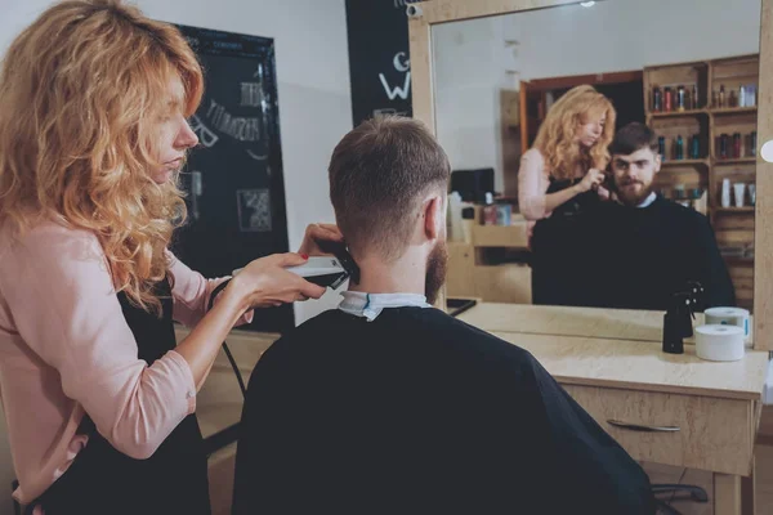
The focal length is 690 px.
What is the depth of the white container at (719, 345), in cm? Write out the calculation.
Edges: (695, 343), (745, 343)
True size ≈ 13.1 cm
Size in the image = 745 - 695 = 50 px
Depth = focal length · true size / size in the image = 690 · 13.1 / 50 = 180.8 cm
